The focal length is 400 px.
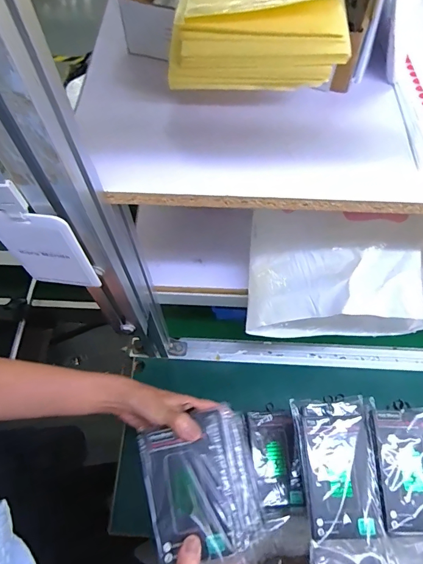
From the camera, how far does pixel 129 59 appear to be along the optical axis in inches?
16.39

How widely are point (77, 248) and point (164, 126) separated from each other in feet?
0.449

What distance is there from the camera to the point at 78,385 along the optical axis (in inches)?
18.86

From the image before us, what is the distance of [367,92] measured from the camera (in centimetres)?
38.6

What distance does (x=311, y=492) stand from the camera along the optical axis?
46.6cm

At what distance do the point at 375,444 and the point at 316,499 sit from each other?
0.101 metres

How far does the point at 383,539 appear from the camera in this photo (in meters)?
0.443

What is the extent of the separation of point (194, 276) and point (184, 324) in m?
0.225

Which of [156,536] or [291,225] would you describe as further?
[291,225]

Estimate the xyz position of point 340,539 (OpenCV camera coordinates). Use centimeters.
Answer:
(14.8, 29.5, 44.7)

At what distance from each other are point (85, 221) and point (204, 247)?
0.948 ft

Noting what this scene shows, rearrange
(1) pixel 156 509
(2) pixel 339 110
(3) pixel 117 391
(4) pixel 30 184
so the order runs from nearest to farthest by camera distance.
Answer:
(4) pixel 30 184 → (2) pixel 339 110 → (1) pixel 156 509 → (3) pixel 117 391

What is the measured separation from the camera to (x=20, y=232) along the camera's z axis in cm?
30.8

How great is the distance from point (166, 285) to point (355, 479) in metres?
0.356

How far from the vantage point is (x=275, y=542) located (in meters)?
0.560

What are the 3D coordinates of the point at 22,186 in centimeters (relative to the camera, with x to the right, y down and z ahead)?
(-13.2, -6.6, 27.8)

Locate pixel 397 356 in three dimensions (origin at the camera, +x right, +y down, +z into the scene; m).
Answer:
(0.360, 0.145, 0.761)

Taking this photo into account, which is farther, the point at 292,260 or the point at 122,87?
the point at 292,260

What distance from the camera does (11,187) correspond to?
26.7 cm

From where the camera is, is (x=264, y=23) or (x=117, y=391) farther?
(x=117, y=391)

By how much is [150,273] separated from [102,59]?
286 mm

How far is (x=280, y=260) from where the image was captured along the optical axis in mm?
508

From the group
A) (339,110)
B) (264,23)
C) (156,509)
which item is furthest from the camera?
(156,509)
